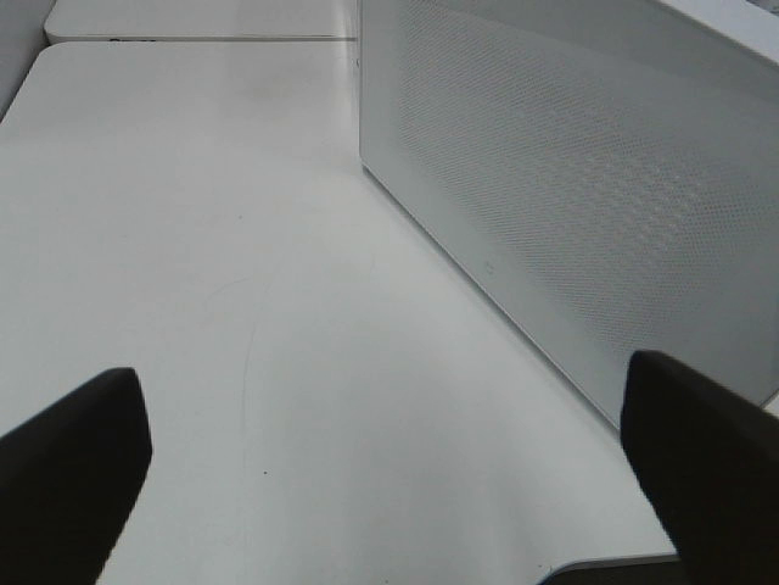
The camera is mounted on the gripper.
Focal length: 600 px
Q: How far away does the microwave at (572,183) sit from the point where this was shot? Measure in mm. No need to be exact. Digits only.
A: 328
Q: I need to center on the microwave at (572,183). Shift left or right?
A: right
